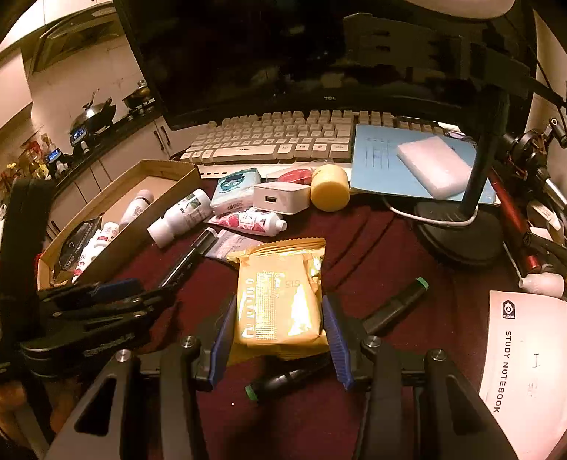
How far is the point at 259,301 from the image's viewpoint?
0.364 ft

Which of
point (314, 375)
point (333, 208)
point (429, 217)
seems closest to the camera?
point (314, 375)

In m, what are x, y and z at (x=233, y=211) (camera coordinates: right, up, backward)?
(-0.054, 0.020, -0.242)

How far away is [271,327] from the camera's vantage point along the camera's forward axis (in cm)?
10.0

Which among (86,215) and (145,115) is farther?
(145,115)

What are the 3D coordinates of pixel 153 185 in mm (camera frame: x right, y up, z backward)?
(-236, 84, -363)

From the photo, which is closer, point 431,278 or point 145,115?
point 431,278

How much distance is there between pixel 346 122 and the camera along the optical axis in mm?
305

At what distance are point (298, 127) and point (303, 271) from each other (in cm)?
27.0

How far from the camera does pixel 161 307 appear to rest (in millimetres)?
144

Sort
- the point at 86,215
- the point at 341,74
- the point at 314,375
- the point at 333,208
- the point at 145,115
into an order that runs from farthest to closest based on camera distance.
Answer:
the point at 145,115, the point at 86,215, the point at 341,74, the point at 333,208, the point at 314,375

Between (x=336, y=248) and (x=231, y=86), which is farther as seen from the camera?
(x=231, y=86)

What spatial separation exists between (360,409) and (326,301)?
0.256 ft

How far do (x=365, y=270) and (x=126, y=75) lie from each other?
6.071 feet

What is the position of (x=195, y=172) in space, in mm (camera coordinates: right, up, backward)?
(-121, 80, -292)

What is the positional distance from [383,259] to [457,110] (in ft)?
0.951

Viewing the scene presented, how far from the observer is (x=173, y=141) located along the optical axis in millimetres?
1154

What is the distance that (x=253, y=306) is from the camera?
0.360ft

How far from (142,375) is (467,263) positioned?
0.225 metres

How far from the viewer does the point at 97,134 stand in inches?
30.71

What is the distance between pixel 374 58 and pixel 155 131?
3.855 ft

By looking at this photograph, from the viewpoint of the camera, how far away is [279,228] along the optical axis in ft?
0.692

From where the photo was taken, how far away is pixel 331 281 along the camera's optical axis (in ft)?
0.566
